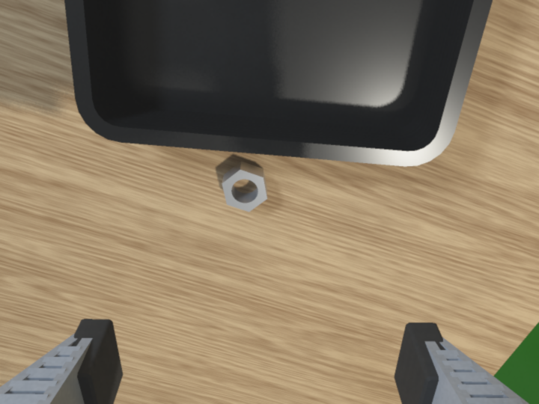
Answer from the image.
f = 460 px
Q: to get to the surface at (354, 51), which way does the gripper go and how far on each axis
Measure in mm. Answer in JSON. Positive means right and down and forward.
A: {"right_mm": 32, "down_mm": -47, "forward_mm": 90}
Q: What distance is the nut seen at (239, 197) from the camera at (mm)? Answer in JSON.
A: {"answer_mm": 184}
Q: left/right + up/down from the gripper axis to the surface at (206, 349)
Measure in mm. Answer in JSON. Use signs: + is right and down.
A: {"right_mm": -28, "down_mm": 96}
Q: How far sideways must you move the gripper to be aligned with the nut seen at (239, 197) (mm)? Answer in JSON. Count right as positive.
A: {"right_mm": -9}
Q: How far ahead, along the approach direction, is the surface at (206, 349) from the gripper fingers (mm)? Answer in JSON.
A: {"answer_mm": 89}
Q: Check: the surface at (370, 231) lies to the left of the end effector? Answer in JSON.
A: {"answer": false}
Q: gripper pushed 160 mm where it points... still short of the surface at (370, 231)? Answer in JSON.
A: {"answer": false}
